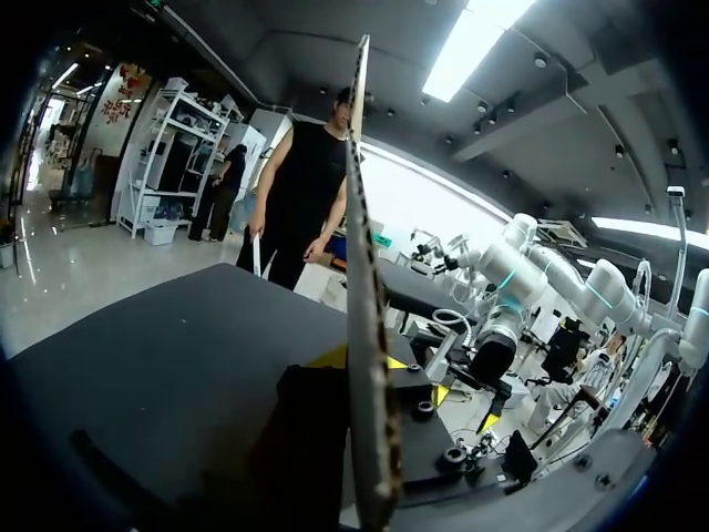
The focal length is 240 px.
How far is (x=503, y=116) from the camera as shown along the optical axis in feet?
7.265

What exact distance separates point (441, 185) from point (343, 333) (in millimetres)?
4780

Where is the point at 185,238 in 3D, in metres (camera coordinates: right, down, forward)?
(-2.383, -0.297, 2.619)

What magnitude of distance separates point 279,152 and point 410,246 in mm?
4099

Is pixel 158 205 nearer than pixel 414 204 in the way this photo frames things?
Yes

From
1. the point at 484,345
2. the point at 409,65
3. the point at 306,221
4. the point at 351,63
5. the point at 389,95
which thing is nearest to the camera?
the point at 484,345

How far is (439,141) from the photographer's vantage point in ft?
13.805

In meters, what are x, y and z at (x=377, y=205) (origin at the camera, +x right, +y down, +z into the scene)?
(0.422, -1.124, 4.717)

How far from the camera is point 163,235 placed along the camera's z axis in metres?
2.079

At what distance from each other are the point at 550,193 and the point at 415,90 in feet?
11.675

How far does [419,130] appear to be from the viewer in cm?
416.9

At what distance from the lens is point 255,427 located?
233mm

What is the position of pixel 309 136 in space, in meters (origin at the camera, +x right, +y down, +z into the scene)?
(-0.226, -0.592, 0.998)

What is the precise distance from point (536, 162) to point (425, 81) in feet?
9.540

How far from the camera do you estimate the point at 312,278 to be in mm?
3412

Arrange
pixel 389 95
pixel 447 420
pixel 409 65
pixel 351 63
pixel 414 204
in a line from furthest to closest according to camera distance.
pixel 414 204 > pixel 389 95 > pixel 351 63 > pixel 409 65 > pixel 447 420

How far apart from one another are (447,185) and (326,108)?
3.026 meters

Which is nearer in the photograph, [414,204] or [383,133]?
[383,133]

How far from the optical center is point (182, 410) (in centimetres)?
19.1

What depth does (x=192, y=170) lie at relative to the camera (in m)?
2.653

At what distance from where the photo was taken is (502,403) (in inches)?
10.87

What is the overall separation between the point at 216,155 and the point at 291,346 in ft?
12.062
